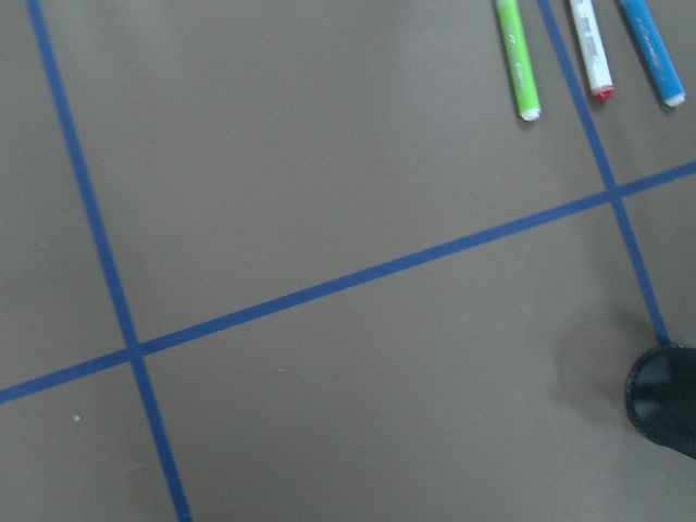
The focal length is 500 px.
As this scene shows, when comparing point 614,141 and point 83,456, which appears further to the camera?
point 614,141

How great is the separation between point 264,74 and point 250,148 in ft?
0.20

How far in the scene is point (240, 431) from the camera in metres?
0.39

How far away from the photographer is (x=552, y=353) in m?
0.41

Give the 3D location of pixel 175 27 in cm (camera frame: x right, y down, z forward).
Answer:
(-13.9, -19.0, 40.6)

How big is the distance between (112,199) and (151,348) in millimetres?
120

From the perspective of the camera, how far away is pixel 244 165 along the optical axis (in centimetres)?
40.2

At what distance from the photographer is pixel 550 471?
0.40 meters

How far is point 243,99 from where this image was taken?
0.41 m

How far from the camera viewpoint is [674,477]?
41.0 centimetres

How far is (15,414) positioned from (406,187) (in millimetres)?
347

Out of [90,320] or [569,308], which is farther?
[569,308]

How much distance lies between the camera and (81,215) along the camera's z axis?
391 millimetres

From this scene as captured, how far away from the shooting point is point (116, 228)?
0.39m

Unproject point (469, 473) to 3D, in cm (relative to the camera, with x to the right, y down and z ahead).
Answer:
(9.6, 16.6, 39.8)

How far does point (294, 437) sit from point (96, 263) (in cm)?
20.4

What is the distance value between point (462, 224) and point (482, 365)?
0.377ft

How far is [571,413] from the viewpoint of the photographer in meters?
0.41

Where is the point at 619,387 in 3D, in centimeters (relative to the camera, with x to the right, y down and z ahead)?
(22.1, 10.2, 41.1)

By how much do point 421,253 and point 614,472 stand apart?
236mm

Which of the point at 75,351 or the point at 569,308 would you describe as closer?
the point at 75,351
